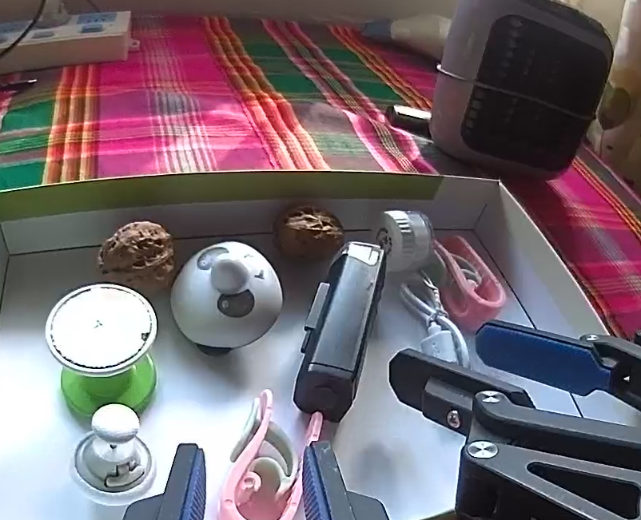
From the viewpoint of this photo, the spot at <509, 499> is 8.3 centimetres away.
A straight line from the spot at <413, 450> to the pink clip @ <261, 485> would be 6.1 centimetres long.
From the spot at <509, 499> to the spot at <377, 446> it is 8.2 centimetres.
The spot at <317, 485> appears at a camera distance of 9.6 centimetres.
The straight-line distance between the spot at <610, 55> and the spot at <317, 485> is 32.7 centimetres.
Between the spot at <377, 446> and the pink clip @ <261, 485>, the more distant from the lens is the spot at <377, 446>.
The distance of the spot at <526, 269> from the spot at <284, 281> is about 12.0 centimetres.
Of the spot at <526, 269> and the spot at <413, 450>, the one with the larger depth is the spot at <526, 269>.
